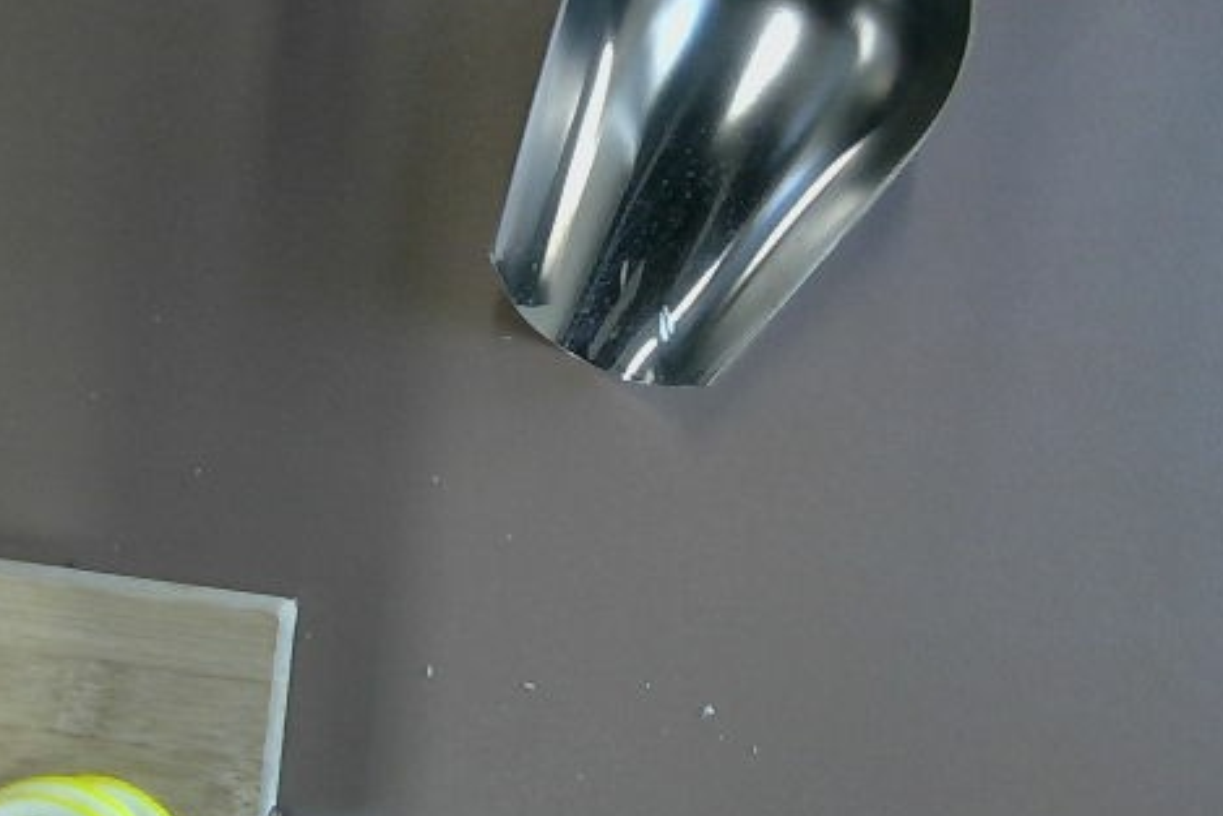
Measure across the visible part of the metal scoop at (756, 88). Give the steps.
True size ≈ 9.5 cm
Endpoints: (557, 22), (921, 143)
Apparent size = √((921 − 557)² + (143 − 22)²) = 384 px
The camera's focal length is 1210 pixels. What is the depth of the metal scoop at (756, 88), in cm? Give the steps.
Depth = focal length × true size ÷ apparent size = 1210 × 9.5 ÷ 384 = 29.9 cm
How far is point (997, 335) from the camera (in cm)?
33.9
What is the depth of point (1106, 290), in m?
0.337
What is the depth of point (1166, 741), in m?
0.347
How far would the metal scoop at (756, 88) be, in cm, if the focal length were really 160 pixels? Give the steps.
Depth = focal length × true size ÷ apparent size = 160 × 9.5 ÷ 384 = 4.0 cm
